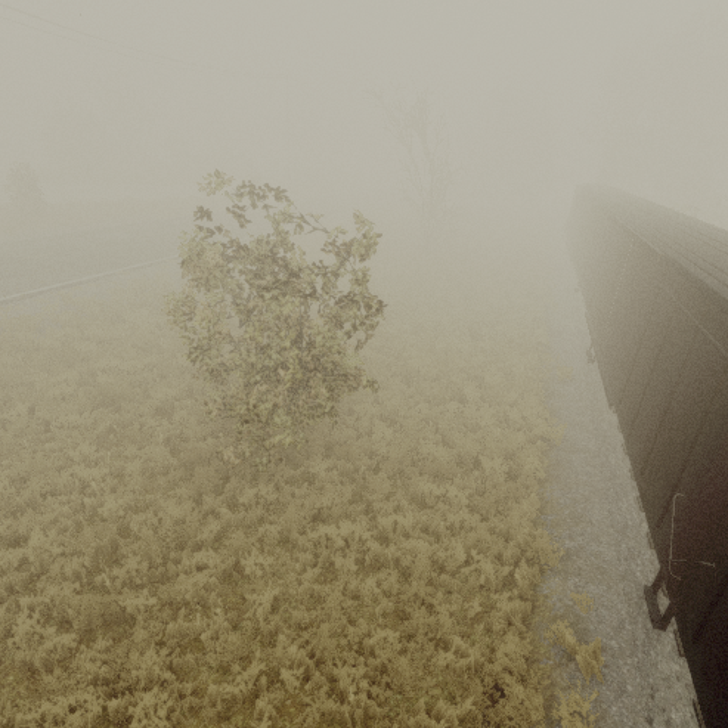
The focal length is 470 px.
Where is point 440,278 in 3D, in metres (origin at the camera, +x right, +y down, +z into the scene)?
(4.38, -4.83, 26.06)

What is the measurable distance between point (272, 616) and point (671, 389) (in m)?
7.24

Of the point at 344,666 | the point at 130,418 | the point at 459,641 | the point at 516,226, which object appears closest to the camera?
the point at 344,666

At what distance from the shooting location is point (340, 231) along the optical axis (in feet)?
28.3

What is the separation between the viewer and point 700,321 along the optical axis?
6739 millimetres

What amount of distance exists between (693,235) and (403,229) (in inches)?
1131

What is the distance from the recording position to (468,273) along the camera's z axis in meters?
26.0

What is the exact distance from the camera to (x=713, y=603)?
4947 mm

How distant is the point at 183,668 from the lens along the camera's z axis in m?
6.88

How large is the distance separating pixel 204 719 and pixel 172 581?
6.27ft

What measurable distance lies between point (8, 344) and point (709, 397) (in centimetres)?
1659

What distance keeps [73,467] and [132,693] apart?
4.61m

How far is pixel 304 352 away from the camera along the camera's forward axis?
840 centimetres

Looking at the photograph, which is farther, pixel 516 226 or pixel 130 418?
pixel 516 226

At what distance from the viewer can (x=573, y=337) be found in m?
18.5

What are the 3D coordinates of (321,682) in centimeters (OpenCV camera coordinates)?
(-56, 436, 671)

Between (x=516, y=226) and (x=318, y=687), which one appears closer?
(x=318, y=687)

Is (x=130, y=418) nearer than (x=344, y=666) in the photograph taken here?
No

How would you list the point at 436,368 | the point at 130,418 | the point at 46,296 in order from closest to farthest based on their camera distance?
the point at 130,418 → the point at 436,368 → the point at 46,296
